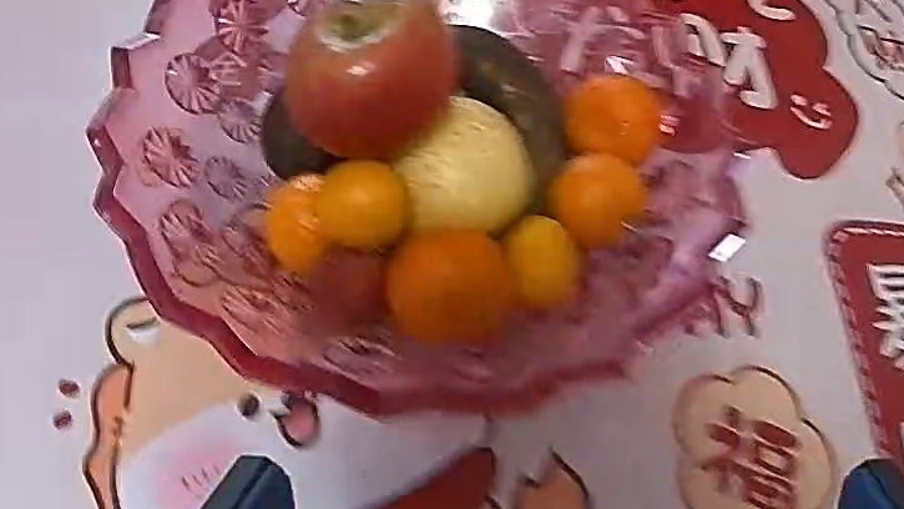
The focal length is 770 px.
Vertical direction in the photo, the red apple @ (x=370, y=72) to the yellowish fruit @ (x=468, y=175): down.
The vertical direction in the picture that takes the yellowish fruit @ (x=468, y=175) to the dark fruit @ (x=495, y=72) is up.
